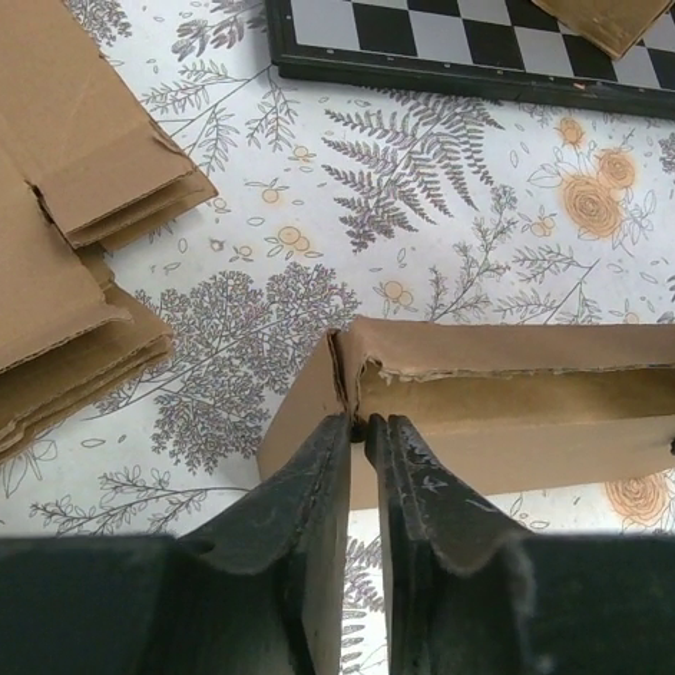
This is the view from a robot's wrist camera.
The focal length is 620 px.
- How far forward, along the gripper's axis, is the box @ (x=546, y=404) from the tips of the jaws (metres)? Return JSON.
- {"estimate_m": 0.015}
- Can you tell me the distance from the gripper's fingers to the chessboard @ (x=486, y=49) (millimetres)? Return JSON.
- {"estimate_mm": 308}
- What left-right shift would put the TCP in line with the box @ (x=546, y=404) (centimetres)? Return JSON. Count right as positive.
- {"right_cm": 4.9}
